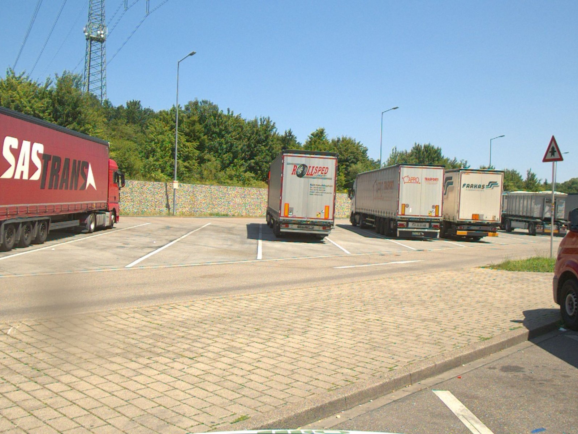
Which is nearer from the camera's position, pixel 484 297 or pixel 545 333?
pixel 545 333

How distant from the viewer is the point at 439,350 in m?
6.35

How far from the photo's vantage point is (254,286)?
11.6 m

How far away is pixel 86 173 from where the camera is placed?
24.4 meters

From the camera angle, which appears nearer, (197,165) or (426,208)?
(426,208)

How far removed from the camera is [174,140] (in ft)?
168

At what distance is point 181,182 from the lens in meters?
50.6

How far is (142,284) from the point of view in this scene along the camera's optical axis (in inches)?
461

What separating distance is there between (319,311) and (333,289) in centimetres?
225

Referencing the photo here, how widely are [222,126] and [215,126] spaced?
2.28ft

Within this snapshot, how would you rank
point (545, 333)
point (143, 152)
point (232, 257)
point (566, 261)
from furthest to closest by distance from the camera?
1. point (143, 152)
2. point (232, 257)
3. point (566, 261)
4. point (545, 333)

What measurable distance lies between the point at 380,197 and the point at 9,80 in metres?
28.0

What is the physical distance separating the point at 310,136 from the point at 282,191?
45.0 meters

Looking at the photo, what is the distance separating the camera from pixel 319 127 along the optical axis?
7034 cm

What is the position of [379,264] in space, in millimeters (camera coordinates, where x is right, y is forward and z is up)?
(2680, 17381, -1349)

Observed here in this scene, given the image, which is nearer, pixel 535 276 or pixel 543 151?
pixel 535 276

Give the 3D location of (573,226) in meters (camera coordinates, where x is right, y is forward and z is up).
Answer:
(3.75, 7.80, -0.12)

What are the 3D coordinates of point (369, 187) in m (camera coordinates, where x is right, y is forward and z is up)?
(5.55, 40.75, 1.92)

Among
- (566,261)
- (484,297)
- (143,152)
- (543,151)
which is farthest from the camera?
(143,152)

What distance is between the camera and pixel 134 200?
45661mm

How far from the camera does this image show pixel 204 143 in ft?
182

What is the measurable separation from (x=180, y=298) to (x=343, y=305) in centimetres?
282

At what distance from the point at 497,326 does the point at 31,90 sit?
41.7 meters
